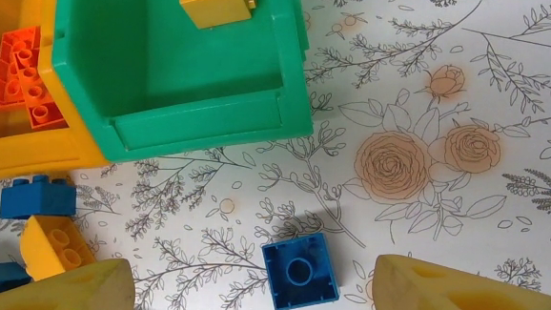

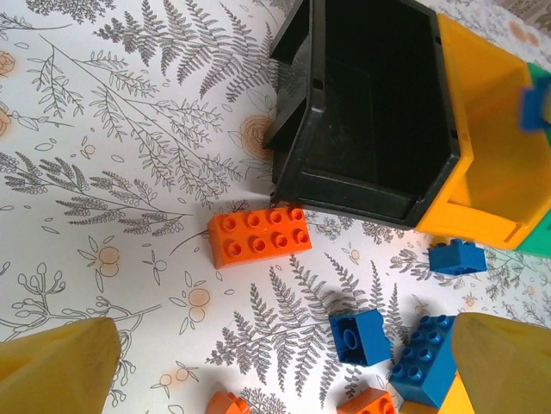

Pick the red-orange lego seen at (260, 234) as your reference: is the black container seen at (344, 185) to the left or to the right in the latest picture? right
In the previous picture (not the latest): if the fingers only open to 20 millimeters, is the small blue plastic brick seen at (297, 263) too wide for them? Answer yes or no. yes
